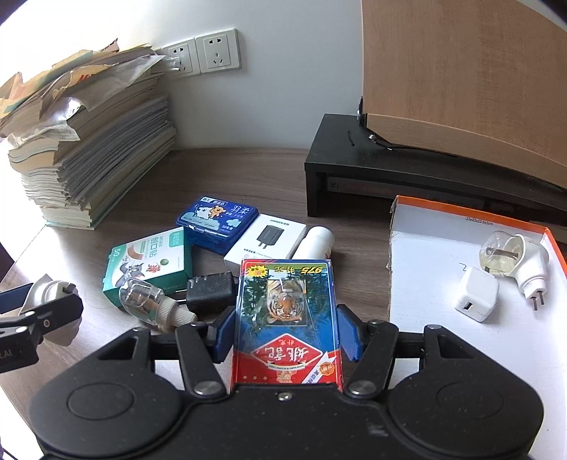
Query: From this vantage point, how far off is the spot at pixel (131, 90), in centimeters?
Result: Close to 36.7 cm.
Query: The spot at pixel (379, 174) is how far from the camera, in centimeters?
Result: I'd estimate 26.2 cm.
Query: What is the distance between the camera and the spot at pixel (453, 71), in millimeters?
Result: 220 mm.
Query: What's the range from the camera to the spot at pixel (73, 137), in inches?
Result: 8.6 in.
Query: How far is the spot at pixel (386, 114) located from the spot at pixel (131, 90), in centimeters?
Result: My estimate is 44.0 cm.
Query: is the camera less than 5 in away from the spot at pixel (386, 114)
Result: No
